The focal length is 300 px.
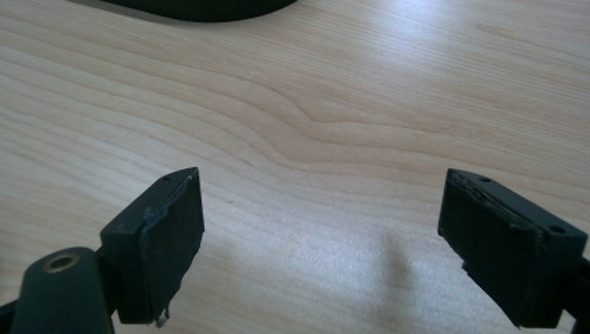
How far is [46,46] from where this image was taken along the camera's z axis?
17.3cm

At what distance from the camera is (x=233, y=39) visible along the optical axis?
0.582 feet

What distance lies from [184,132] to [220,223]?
5.0 cm

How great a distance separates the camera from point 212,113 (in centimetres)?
15.1

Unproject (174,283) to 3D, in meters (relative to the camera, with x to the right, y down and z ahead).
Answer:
(-0.030, 0.029, 0.075)

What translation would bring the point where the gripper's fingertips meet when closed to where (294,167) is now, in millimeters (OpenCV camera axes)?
(-9, -6, 25)

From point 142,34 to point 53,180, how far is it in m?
0.10

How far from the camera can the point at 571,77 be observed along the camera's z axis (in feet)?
0.54

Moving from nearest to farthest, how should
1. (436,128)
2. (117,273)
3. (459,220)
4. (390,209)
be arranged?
1. (117,273)
2. (459,220)
3. (390,209)
4. (436,128)

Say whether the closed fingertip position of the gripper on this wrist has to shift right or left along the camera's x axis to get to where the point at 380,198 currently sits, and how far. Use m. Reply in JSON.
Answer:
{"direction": "right", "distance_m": 0.028}

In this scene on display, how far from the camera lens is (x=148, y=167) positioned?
136 millimetres

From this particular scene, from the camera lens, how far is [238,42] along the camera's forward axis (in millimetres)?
176

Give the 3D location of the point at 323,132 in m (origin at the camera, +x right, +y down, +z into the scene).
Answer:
(0.014, -0.016, 0.146)

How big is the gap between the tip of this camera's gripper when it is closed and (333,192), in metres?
0.02

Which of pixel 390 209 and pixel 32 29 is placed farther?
pixel 32 29

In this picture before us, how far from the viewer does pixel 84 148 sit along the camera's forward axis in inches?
5.54

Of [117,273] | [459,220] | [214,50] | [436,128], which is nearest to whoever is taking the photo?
[117,273]

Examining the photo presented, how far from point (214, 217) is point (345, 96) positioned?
8.9 centimetres

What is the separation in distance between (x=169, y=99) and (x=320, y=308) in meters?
0.12

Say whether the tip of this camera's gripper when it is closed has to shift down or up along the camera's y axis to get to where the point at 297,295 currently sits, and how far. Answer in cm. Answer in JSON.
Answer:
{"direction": "down", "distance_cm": 4.1}

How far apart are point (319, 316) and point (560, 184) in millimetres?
122

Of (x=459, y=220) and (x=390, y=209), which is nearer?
(x=459, y=220)

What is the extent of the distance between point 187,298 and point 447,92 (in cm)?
15.7

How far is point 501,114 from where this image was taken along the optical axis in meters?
0.15

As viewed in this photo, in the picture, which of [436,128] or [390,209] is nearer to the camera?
[390,209]

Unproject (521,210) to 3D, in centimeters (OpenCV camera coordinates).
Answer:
(5.1, 1.0, 6.8)

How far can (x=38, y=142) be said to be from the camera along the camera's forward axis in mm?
142
